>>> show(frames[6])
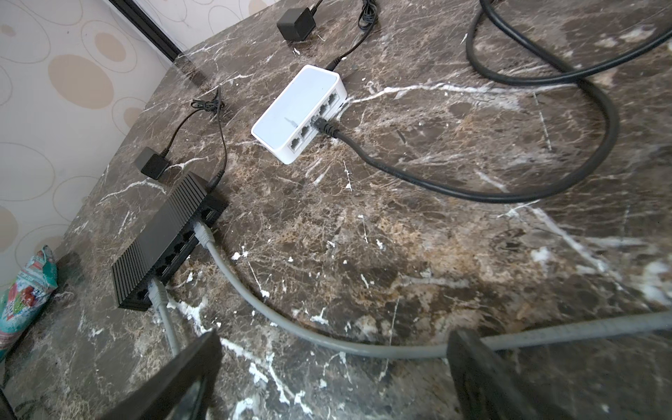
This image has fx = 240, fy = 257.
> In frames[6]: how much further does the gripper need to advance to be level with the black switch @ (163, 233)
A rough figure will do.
163 mm.
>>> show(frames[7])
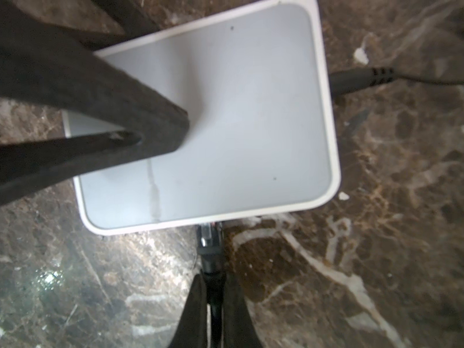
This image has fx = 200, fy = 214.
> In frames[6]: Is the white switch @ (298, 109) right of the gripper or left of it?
For the white switch @ (298, 109), it's left.
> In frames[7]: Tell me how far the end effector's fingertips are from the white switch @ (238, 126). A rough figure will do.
About 70 mm from the white switch @ (238, 126).
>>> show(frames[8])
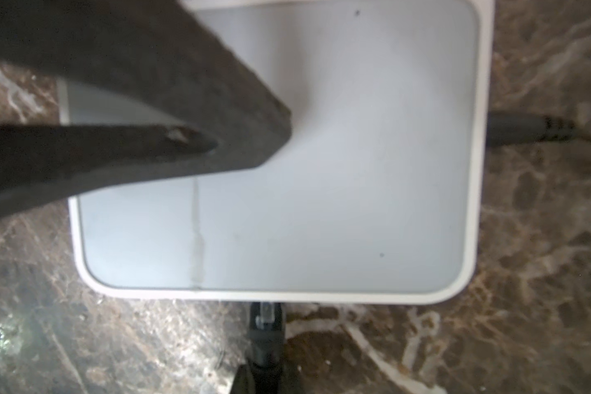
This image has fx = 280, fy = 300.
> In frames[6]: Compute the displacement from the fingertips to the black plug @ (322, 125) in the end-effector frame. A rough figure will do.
I'd say 10 mm to the left, 50 mm up and 188 mm forward.
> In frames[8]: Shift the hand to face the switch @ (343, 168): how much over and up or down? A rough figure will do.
Needs 20 mm to the right and 67 mm up to point at the switch @ (343, 168).
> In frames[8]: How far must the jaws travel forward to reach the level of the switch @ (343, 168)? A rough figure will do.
Around 6 mm forward.
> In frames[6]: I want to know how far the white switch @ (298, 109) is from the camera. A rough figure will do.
Close to 252 mm.
